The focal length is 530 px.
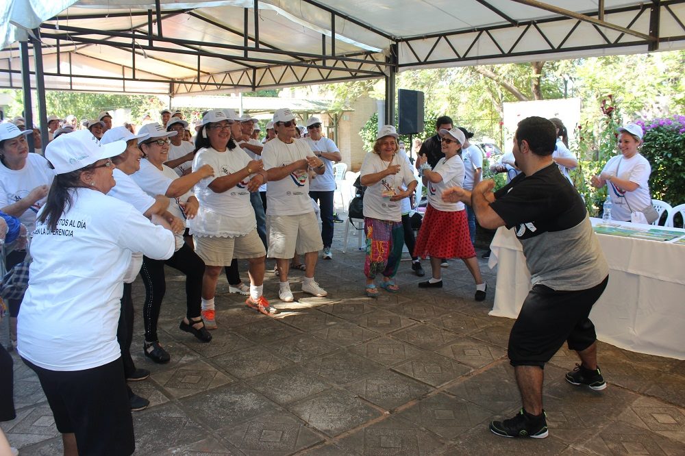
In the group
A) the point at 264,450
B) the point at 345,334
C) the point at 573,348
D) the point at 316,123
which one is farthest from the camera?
the point at 316,123

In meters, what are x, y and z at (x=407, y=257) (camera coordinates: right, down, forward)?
(0.95, 0.43, 7.64)

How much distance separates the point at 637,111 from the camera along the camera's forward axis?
18062 millimetres

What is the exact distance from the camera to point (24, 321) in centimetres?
208

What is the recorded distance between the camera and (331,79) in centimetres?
1004

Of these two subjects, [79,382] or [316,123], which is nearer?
[79,382]

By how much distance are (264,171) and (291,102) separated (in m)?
19.1

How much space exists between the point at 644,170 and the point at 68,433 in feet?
17.3

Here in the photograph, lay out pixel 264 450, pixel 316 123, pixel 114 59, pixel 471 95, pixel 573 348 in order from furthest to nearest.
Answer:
pixel 471 95, pixel 114 59, pixel 316 123, pixel 573 348, pixel 264 450

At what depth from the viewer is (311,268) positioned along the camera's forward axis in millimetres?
5742

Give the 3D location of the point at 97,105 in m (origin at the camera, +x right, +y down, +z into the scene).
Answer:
(-20.12, -10.10, 43.16)

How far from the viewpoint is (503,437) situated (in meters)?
3.00

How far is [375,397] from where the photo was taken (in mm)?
3477

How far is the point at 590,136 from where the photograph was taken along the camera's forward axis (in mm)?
9836

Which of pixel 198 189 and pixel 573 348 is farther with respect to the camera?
pixel 198 189

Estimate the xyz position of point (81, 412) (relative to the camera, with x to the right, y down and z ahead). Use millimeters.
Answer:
(-1011, 716, 2037)

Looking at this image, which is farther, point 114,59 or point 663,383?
point 114,59

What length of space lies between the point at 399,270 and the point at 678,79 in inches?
623

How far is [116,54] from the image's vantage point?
11594mm

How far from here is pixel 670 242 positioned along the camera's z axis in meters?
3.99

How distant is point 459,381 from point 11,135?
3.78 metres

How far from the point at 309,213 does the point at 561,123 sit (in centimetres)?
316

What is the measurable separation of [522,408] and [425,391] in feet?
2.43
